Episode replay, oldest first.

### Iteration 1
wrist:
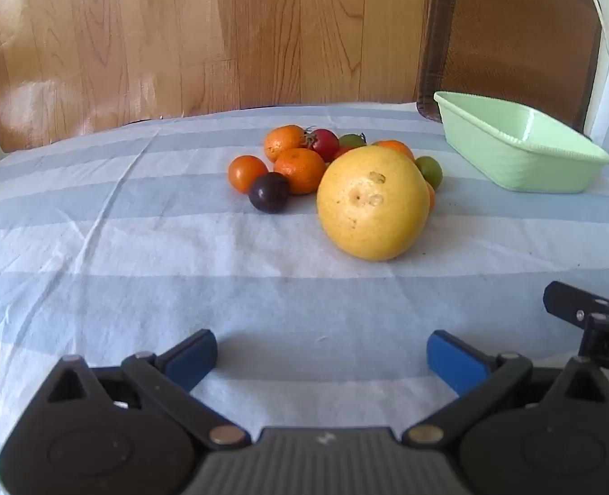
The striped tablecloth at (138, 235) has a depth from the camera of 9 inches.
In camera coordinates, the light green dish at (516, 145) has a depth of 9 inches.

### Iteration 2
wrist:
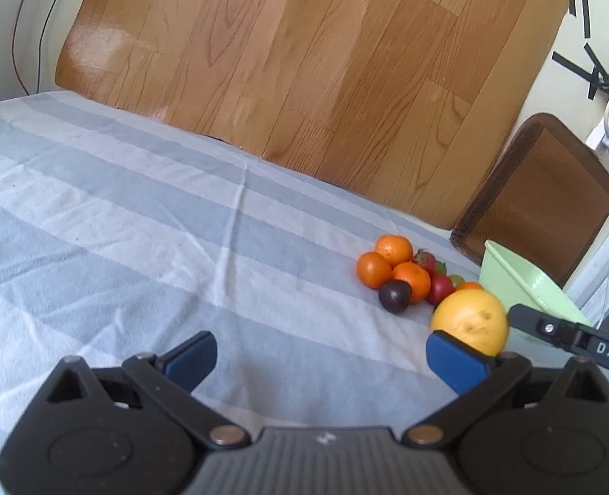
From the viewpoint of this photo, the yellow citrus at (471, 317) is 9 inches away.

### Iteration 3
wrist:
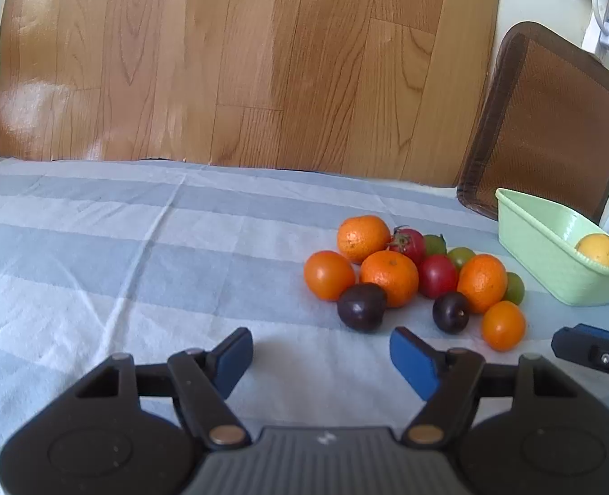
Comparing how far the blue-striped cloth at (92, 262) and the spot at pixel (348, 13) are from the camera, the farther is the spot at pixel (348, 13).

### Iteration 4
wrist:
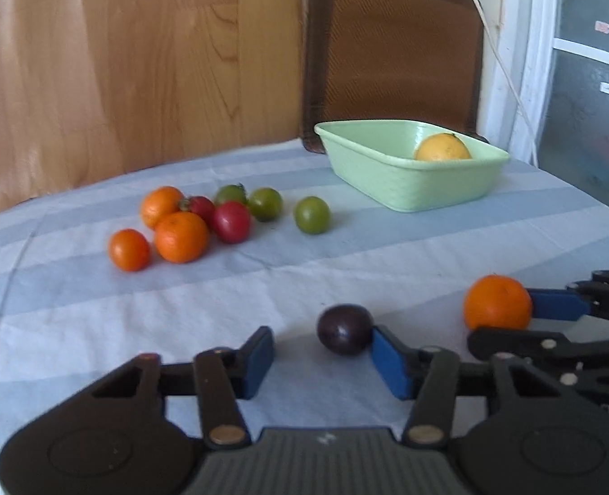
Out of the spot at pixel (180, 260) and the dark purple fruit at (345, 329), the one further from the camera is the spot at pixel (180, 260).
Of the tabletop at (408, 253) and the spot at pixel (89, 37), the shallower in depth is the tabletop at (408, 253).
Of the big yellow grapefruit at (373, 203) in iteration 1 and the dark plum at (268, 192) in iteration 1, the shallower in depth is the big yellow grapefruit.
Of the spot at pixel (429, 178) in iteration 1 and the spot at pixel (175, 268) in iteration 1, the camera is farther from the spot at pixel (429, 178) in iteration 1.

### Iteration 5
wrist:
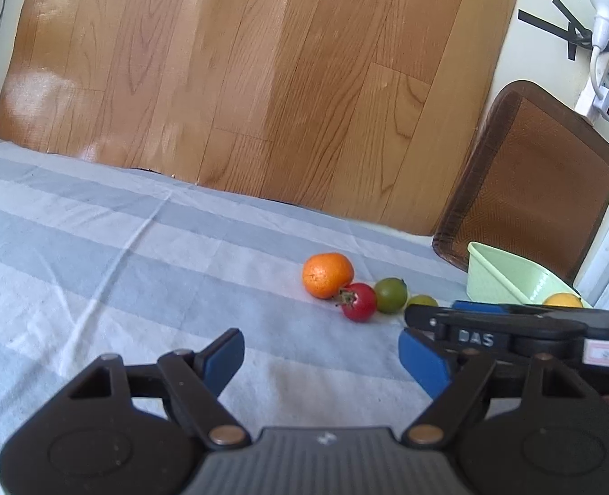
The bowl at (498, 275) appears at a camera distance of 11 inches.
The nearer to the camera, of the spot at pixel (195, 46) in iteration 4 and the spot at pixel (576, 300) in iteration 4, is the spot at pixel (576, 300) in iteration 4.

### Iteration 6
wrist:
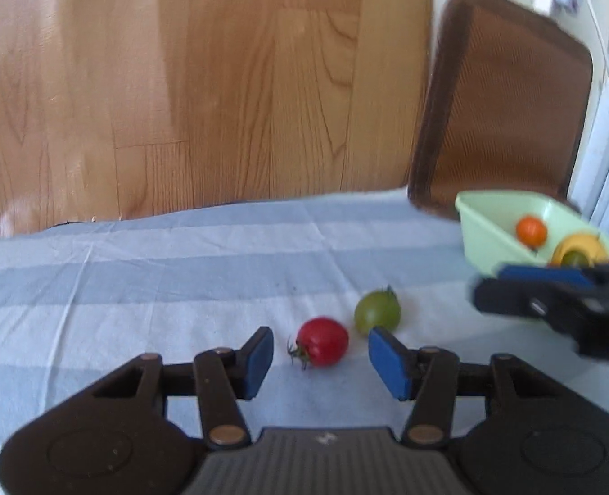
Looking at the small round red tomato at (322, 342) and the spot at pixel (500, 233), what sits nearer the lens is the small round red tomato at (322, 342).
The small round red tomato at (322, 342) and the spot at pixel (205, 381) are 4 inches apart.
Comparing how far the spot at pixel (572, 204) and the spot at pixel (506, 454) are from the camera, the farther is the spot at pixel (572, 204).
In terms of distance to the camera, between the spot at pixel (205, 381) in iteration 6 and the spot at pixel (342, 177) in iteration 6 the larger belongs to the spot at pixel (342, 177) in iteration 6.
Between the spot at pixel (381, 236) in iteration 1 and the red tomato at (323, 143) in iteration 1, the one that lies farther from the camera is the red tomato at (323, 143) in iteration 1.
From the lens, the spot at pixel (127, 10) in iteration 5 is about 13 inches away.
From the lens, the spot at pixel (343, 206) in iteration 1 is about 7 inches away.
